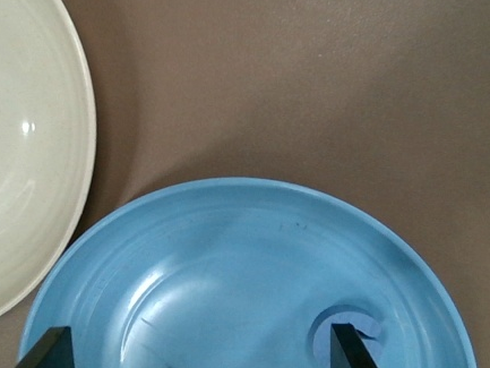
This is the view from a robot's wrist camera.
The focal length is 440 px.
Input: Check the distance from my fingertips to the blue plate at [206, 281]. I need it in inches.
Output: 1.7
